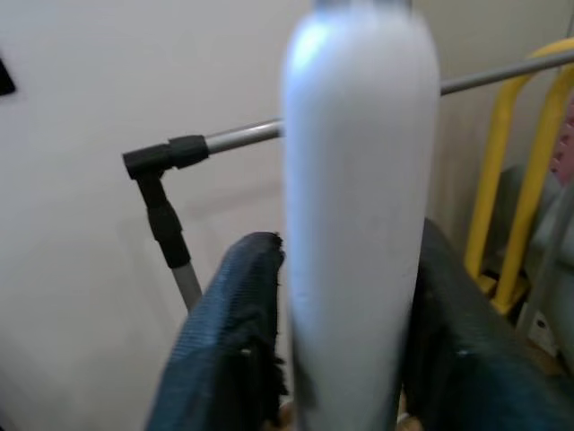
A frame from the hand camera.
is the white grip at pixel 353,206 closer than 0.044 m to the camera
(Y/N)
N

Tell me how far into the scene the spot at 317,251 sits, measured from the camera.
From the lens, the spot at 317,251 is about 0.063 m away.

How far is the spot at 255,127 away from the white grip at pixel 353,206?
The spot at 255,127 and the white grip at pixel 353,206 are 0.275 m apart.

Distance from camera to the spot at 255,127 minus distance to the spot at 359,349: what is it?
The extra depth of the spot at 255,127 over the spot at 359,349 is 0.255 m.

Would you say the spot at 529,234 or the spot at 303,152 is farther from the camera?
In this photo, of the spot at 529,234 and the spot at 303,152, the more distant one is the spot at 529,234.

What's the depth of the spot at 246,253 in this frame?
The distance from the camera to the spot at 246,253 comes out to 0.076 m.

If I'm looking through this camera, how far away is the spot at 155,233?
Looking through the camera, the spot at 155,233 is about 0.322 m away.

